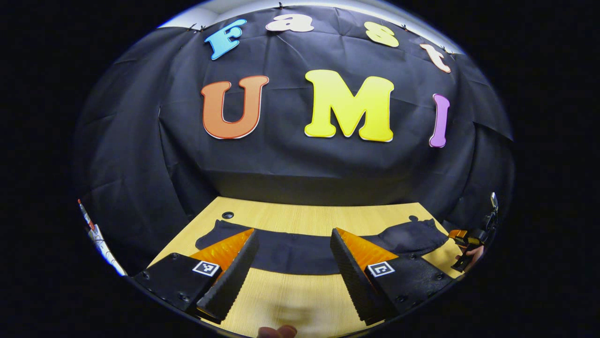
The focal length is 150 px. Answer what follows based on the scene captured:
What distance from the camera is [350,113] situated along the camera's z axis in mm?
497

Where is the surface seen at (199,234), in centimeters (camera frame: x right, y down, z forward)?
(-37.8, 27.1, 43.0)

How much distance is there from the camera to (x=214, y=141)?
579 millimetres

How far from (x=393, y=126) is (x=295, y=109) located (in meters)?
0.41

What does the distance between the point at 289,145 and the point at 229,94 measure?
379 millimetres

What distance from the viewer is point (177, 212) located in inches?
25.10

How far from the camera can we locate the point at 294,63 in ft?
1.47

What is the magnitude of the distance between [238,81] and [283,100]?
9.46 inches

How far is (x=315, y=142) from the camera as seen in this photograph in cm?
55.5

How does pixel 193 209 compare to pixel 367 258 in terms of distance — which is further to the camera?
pixel 193 209

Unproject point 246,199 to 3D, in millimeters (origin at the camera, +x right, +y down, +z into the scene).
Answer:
(-270, 163, 729)

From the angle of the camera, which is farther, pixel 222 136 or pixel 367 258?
pixel 222 136

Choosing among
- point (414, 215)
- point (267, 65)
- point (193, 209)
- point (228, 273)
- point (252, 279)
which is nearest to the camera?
point (228, 273)

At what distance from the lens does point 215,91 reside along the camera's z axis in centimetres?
51.6

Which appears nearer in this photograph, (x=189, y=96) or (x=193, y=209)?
(x=189, y=96)

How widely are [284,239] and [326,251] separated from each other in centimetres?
14.7

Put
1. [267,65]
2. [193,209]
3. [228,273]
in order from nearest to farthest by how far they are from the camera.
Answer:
[228,273] → [267,65] → [193,209]

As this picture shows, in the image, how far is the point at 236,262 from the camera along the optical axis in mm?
82

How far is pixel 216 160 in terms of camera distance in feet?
2.00

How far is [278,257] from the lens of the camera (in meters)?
0.38

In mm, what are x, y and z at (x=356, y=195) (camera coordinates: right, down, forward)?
(270, 129, 661)

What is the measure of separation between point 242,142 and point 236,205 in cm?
34.9

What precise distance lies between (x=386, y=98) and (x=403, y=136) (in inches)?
7.70
